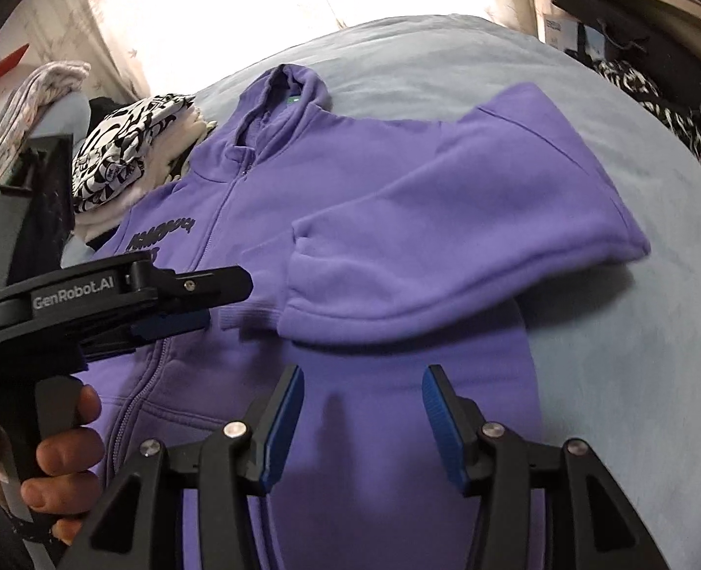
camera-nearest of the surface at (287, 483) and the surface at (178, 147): The surface at (287, 483)
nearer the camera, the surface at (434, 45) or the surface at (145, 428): The surface at (145, 428)
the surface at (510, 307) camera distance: 5.6 in
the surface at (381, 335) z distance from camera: 5.7 in
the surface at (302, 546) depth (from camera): 3.8 in
